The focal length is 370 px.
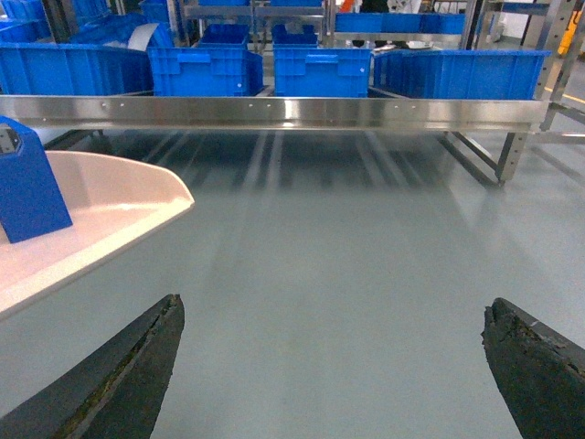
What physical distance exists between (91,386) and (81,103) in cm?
132.1

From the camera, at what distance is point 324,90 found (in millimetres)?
1191

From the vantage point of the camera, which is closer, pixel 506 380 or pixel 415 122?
pixel 506 380

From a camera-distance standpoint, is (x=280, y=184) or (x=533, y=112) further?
(x=280, y=184)

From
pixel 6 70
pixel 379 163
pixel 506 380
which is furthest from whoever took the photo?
pixel 379 163

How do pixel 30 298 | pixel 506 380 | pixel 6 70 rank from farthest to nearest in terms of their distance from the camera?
pixel 6 70
pixel 30 298
pixel 506 380

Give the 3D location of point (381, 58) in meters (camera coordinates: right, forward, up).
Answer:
(0.394, 1.730, 0.805)

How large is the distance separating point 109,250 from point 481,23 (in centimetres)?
207.0

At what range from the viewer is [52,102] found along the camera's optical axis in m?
1.150

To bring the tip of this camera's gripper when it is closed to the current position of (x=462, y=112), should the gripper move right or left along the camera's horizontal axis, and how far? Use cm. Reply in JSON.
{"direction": "right", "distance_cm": 53.7}

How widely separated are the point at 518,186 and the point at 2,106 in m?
1.884

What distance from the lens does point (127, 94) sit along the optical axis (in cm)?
125.6

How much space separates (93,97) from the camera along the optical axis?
1.129 m

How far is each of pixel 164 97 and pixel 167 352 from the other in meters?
1.200

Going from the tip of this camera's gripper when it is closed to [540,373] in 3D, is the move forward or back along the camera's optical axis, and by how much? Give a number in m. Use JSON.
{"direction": "back", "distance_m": 0.024}

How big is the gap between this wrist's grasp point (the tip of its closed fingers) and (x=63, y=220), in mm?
274

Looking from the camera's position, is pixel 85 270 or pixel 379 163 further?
pixel 379 163

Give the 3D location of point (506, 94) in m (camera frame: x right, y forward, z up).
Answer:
(0.700, 1.219, 0.449)

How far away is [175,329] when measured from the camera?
0.312 ft

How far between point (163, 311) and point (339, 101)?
116.8 cm

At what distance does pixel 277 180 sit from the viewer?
1.535 metres

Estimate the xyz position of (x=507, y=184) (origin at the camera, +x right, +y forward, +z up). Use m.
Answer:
(0.854, 1.484, 0.178)

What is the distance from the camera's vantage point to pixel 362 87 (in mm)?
1163

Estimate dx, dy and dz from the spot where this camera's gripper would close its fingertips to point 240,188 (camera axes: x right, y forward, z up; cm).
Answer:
(-24.3, 137.3, 18.0)

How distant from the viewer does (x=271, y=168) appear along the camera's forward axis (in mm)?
1657

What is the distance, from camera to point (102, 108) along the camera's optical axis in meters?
1.144

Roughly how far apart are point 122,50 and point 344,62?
0.764 metres
